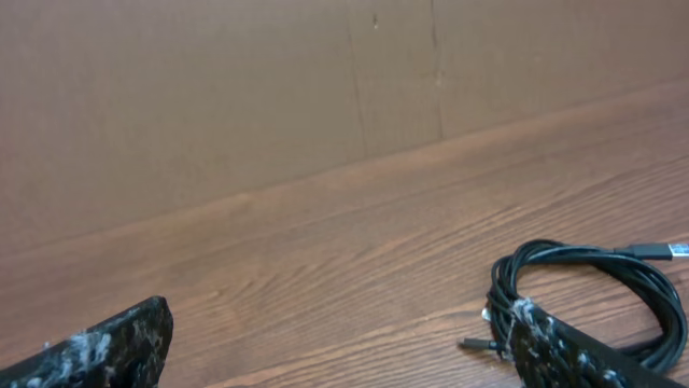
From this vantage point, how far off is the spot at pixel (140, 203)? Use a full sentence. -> The estimated depth of the spot at pixel (140, 203) from the camera is 59.5 cm.
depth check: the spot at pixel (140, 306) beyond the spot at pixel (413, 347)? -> No.
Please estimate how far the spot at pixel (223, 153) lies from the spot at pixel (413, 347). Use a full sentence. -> The vector from the spot at pixel (223, 153) to the spot at pixel (413, 347) has a length of 44.6 cm.
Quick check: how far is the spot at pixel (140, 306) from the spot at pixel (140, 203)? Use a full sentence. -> Going straight from the spot at pixel (140, 306) to the spot at pixel (140, 203) covers 59.4 cm.
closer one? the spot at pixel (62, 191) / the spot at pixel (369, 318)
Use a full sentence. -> Out of the spot at pixel (62, 191) and the spot at pixel (369, 318), closest to the camera is the spot at pixel (369, 318).
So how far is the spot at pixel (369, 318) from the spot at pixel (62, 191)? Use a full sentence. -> The real-world distance between the spot at pixel (369, 318) and the spot at pixel (62, 191) is approximately 55.2 cm.
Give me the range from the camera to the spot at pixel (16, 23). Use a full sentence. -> The distance from the camera to the spot at pixel (16, 23) is 46.5 cm.
